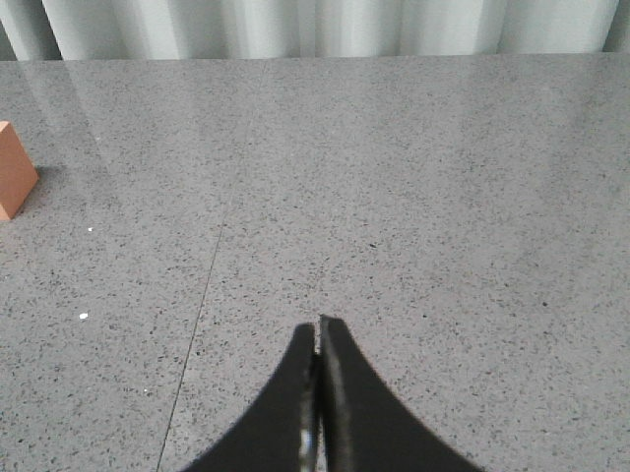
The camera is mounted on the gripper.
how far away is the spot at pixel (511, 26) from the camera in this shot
Approximately 63.9 centimetres.
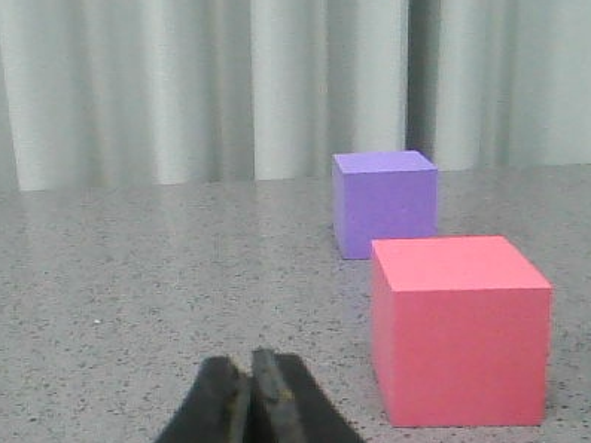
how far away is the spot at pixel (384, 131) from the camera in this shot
Approximately 71.2 centimetres.
